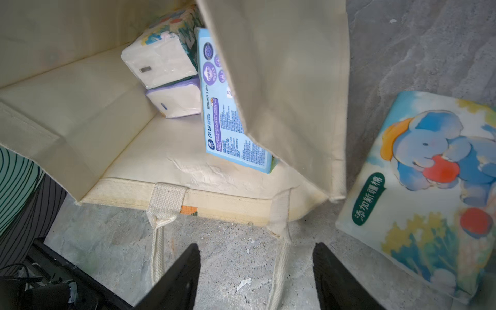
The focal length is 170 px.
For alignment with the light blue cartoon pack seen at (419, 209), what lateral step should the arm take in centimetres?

13.1 centimeters right

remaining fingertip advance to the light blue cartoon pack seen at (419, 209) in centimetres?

4.3 centimeters

